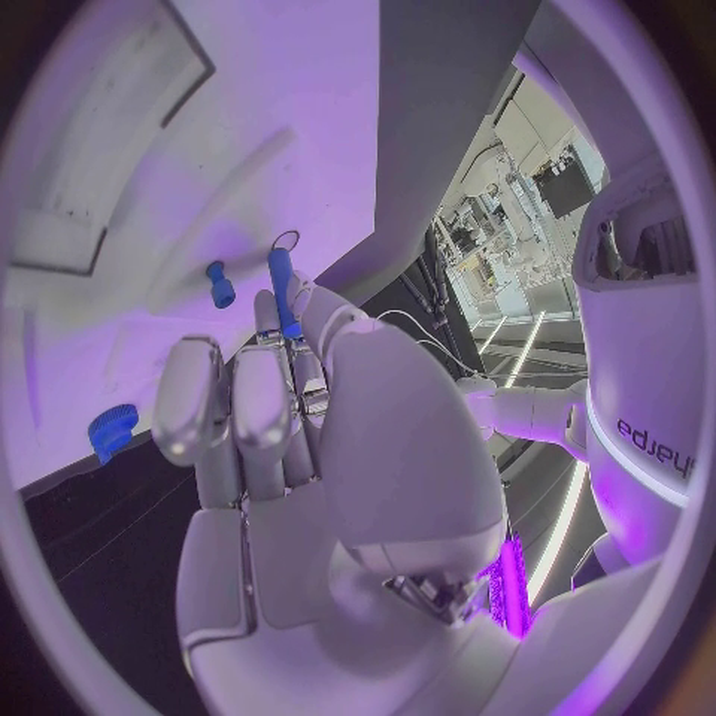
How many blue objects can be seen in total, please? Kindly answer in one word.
Three
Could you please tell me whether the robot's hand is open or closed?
The hand is partly closed, with its thumb and a finger pinched around a blue object.
Find how much deeper point (409, 223) is than the short blue peg at pixel (220, 284) in this image. I need it in inches. A rough figure will do. Just the number.
7
Point (485, 427) closer than point (305, 224)? Yes or no?
No
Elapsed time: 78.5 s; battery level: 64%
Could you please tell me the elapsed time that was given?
The elapsed time is 78.5 s.
So which is further, the long blue peg at pixel (281, 291) or point (337, 151)?
long blue peg at pixel (281, 291)
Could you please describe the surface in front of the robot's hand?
A pale tabletop under purplish light
